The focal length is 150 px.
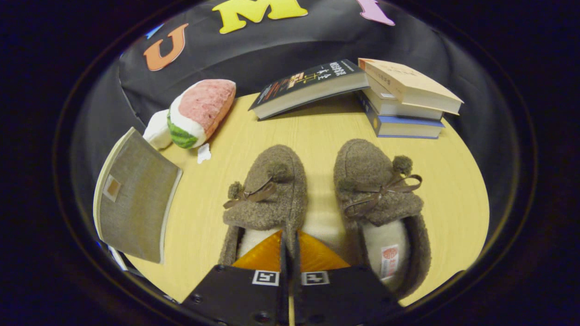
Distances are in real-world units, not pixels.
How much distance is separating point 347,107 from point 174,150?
0.53 meters

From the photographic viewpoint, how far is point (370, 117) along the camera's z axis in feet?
0.86

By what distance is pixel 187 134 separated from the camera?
10.16 inches

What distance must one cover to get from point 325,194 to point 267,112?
24.1cm

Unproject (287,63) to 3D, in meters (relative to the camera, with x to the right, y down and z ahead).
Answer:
(-0.016, -0.438, 0.449)

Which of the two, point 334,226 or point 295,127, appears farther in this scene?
point 295,127

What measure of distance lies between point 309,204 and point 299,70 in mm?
555

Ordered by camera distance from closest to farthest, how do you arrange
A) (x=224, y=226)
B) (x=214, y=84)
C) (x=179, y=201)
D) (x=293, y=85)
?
(x=224, y=226)
(x=179, y=201)
(x=293, y=85)
(x=214, y=84)

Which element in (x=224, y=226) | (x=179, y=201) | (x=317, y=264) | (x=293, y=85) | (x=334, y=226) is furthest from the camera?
(x=293, y=85)

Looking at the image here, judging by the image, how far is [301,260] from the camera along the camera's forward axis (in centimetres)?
8.3

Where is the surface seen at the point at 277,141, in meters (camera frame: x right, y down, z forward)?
(-0.024, -0.047, 0.285)

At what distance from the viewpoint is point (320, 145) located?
0.837ft

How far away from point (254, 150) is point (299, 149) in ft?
0.29

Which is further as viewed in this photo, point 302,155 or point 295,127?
point 295,127

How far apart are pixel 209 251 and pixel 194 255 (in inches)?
1.49

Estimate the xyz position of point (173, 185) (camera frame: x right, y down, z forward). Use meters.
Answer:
(-0.267, 0.055, 0.257)

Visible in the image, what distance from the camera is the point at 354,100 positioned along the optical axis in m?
0.33

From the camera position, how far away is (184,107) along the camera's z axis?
26.4 cm

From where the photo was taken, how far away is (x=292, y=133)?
0.29m

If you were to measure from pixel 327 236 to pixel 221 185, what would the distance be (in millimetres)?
191

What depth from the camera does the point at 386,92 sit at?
19.5cm

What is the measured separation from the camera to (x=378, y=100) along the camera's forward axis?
205 millimetres

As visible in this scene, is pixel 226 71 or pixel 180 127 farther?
pixel 226 71
